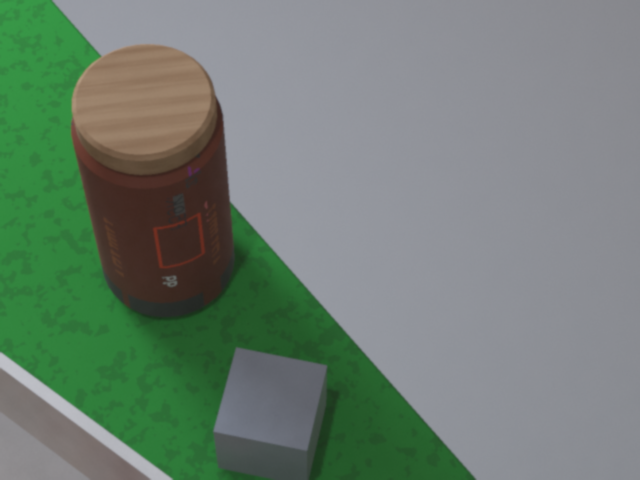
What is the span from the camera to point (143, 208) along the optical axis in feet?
2.270

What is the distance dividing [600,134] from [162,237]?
41.33 inches

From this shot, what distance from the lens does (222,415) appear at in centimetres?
71.4

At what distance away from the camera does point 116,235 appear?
0.722m

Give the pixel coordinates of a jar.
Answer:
[155, 177]

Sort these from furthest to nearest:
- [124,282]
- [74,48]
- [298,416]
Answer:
[74,48] > [124,282] > [298,416]

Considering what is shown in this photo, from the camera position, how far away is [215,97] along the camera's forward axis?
682 millimetres

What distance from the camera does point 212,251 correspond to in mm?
750

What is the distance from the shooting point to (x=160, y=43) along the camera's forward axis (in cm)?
174.4

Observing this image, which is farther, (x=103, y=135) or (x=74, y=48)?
(x=74, y=48)

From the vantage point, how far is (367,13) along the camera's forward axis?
1.769m

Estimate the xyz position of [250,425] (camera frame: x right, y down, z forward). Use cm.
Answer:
(-3.2, 8.6, 71.1)

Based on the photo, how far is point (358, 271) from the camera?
1595 mm

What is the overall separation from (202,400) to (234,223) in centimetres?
10.5

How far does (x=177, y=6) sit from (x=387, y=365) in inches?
20.29

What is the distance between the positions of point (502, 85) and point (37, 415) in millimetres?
1089

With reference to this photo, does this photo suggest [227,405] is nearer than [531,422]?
Yes

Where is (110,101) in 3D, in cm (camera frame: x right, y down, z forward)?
(-9.3, -6.1, 67.7)
